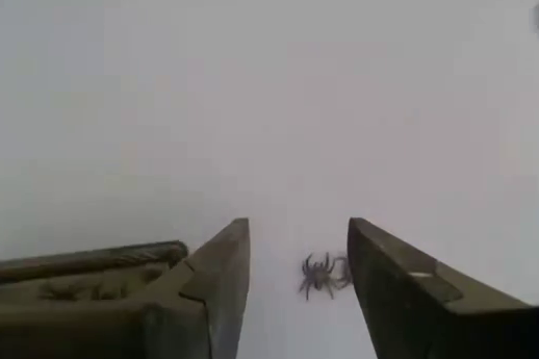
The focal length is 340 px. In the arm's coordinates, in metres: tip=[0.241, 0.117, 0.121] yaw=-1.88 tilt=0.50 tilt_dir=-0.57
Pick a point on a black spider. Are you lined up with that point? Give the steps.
Black spider: pixel (325, 273)
Going straight down, the gripper lands at: (258, 226)
Offset right in the picture: about 0.048 m
Offset up in the picture: about -0.033 m
Picture right, in the arm's axes = (cos(yaw), sin(yaw)) = (cos(-1.88), sin(-1.88)) = (-0.304, -0.953)
Picture up, in the arm's axes = (-sin(yaw), cos(yaw)) = (0.953, -0.304)
Move = offset right * picture right + offset up * picture up = 0.048 * (-0.304, -0.953) + (-0.033) * (0.953, -0.304) = (-0.046, -0.036) m
Target = tip + move = (0.241, 0.117) + (-0.046, -0.036) = (0.195, 0.081) m
Length of the move = sqrt((-0.046)^2 + (-0.036)^2) = 0.058 m
Lined up (within 0.02 m)? 0.058 >= 0.02, so no
